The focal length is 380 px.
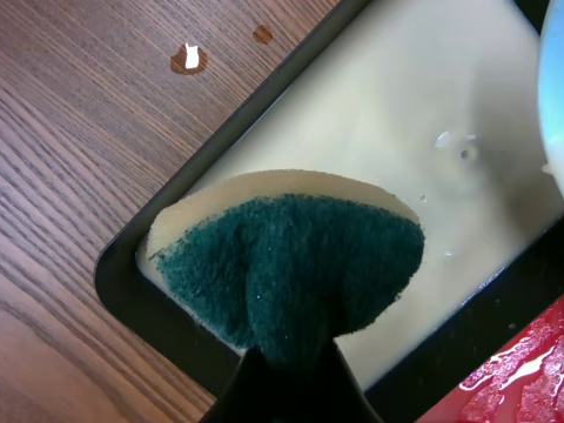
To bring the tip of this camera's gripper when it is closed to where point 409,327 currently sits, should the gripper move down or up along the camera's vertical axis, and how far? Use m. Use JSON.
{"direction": "down", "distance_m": 0.039}

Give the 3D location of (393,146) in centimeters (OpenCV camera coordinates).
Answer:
(6.3, -3.7, 21.5)

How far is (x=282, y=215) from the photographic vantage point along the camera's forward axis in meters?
0.07

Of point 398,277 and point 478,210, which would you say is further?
point 478,210

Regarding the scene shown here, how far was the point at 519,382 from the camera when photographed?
0.25 metres

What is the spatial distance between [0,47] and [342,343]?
0.26 metres

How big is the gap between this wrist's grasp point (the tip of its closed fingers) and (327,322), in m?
0.02

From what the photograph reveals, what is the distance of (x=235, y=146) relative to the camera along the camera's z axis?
213 millimetres

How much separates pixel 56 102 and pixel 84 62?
2.7 cm

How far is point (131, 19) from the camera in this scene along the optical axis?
0.20 m

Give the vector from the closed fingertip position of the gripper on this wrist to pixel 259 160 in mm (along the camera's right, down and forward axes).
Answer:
(-15, -63, 120)

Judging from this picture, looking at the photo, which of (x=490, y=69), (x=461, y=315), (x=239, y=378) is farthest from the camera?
(x=461, y=315)

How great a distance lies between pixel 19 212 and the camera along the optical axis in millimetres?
223

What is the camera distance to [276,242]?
7.5 cm

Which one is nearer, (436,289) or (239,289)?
(239,289)

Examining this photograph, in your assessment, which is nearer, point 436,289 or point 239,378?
point 239,378

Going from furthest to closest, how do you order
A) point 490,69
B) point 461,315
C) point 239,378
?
point 461,315 → point 490,69 → point 239,378

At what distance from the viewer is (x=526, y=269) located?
217mm

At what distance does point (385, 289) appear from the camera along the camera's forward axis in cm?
8.3

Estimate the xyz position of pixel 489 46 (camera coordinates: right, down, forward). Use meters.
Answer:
(0.114, -0.091, 0.204)

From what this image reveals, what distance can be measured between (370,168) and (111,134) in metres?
0.15

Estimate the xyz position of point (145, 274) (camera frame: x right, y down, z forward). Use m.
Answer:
(-0.080, 0.037, 0.225)

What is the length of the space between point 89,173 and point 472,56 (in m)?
0.22

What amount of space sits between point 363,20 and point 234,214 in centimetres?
17.0

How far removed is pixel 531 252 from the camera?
0.22 m

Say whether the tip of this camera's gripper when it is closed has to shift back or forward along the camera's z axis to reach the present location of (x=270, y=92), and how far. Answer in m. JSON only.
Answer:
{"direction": "forward", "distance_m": 0.095}

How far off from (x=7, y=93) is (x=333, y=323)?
8.74 inches
